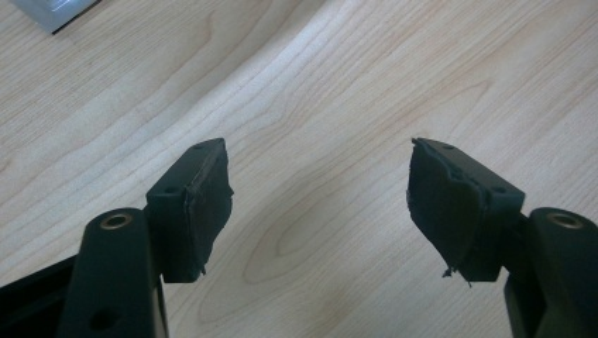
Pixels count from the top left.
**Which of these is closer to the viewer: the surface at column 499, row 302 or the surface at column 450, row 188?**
surface at column 450, row 188

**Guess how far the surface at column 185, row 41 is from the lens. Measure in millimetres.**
174

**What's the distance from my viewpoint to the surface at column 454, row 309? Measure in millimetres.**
156

